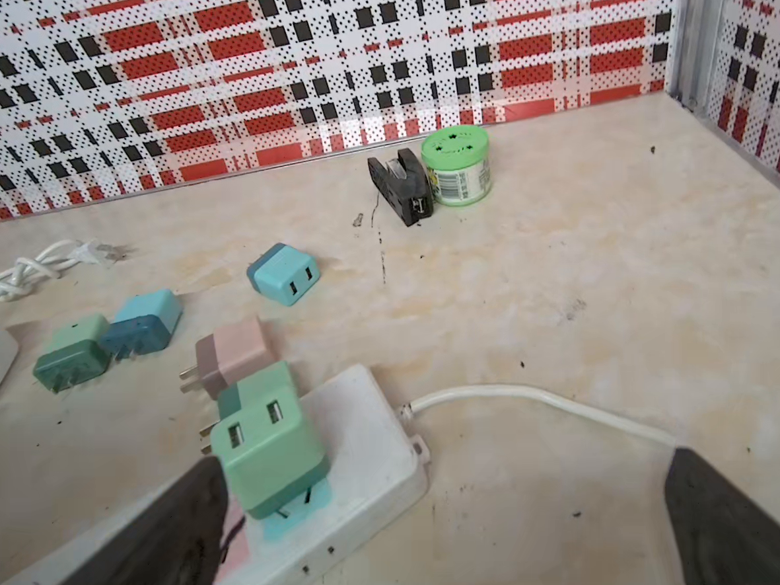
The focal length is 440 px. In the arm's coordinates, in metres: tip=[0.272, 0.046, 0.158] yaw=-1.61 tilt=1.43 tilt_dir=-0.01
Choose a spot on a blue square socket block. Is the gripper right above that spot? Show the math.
Blue square socket block: at (281, 275)
Where the gripper would land: below the picture
Gap right in the picture ≈ -0.149 m
Gap up in the picture ≈ 0.232 m
Picture right, in the arm's axes = (cos(yaw), sin(yaw)) = (cos(-1.61), sin(-1.61)) = (-0.039, -0.999)
Picture up, in the arm's axes = (-sin(yaw), cos(yaw)) = (0.999, -0.039)
Move = gap right · picture right + gap up · picture up = -0.149 · (-0.039, -0.999) + 0.232 · (0.999, -0.039) = (0.238, 0.140) m
New position = tip + move = (0.272, 0.046) + (0.238, 0.140) = (0.510, 0.186) m
Length of the move = √(0.238² + 0.140²) = 0.276 m
Lined up (within 0.02 m)? 0.276 ≥ 0.02, so no
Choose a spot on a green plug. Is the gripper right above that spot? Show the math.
Green plug: at (73, 361)
Where the gripper would land: below the picture
Gap right in the picture ≈ -0.303 m
Gap up in the picture ≈ 0.178 m
Picture right, in the arm's axes = (cos(yaw), sin(yaw)) = (cos(-1.61), sin(-1.61)) = (-0.039, -0.999)
Picture up, in the arm's axes = (-sin(yaw), cos(yaw)) = (0.999, -0.039)
Move = gap right · picture right + gap up · picture up = -0.303 · (-0.039, -0.999) + 0.178 · (0.999, -0.039) = (0.190, 0.296) m
New position = tip + move = (0.272, 0.046) + (0.190, 0.296) = (0.462, 0.342) m
Length of the move = √(0.190² + 0.296²) = 0.352 m
Lined up (within 0.02 m)? 0.352 ≥ 0.02, so no
